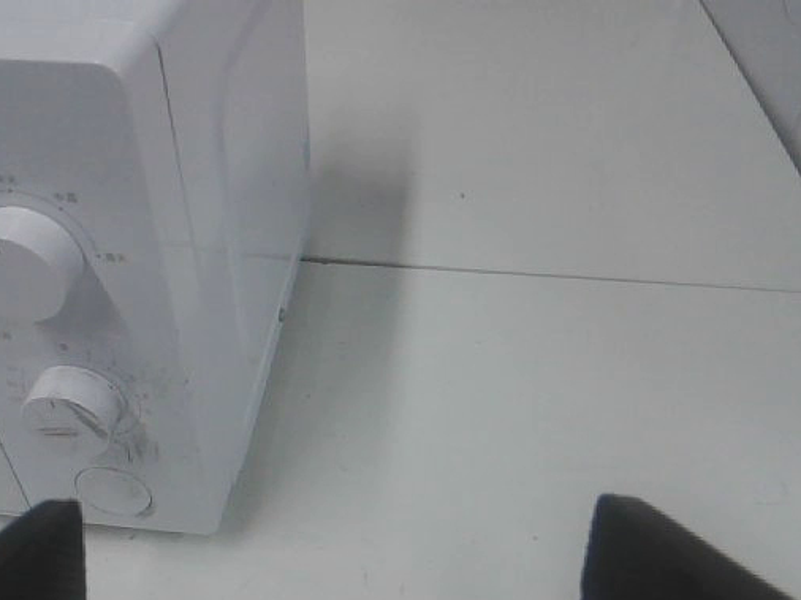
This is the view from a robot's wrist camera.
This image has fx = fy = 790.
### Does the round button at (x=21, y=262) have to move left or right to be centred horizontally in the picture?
Right

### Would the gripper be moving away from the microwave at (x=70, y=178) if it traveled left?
Nope

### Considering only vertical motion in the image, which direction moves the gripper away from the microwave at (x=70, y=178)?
Down

